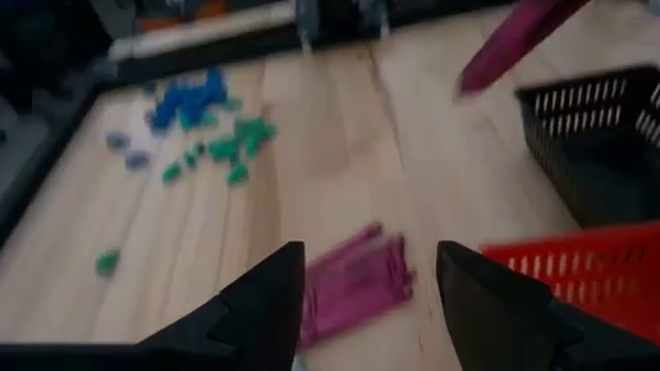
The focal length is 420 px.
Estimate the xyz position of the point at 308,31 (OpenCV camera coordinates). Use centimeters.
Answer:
(-2.8, -20.8, 56.1)

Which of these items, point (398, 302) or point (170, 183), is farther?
point (170, 183)

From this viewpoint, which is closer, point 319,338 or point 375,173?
point 319,338

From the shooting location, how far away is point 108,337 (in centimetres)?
30.3

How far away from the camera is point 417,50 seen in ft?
1.694

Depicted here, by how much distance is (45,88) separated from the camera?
8.479 feet

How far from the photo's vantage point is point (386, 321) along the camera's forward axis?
266 millimetres

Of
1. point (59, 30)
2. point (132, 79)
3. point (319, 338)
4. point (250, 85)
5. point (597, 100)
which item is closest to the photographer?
point (319, 338)

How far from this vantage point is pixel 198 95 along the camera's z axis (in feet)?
1.734

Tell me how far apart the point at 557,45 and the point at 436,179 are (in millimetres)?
254

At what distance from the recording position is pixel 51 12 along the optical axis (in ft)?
7.761

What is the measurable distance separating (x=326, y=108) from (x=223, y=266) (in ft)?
0.712

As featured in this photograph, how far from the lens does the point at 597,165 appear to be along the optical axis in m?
0.322

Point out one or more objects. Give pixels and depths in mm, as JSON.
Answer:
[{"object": "wooden table", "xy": [312, 147], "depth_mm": 415}, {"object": "black tray", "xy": [640, 134], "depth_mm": 329}]

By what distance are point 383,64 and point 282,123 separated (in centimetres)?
15.0

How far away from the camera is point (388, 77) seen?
484mm

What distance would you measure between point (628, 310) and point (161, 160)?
431mm

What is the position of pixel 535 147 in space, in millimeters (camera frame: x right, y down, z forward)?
(166, -30, 328)
